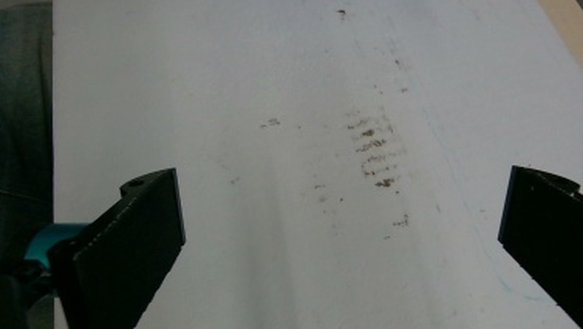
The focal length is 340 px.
Looking at this photo, would you say the surface at column 430, row 166 is nearer to the camera than the surface at column 48, row 28?
A. No
B. Yes
Answer:
B.
Camera-to-surface at column 534, row 98 range?
A. 0.487 metres
B. 0.323 metres
Answer:
B.
How far does the camera sit from the surface at column 330, row 149?
A. 1.308 metres
B. 0.127 metres
C. 0.276 metres
D. 0.601 metres
Answer:
C.
Tell me how far into the scene the surface at column 407, row 281 sits, measured from the camera.
A. 0.538 metres
B. 0.245 metres
Answer:
B.
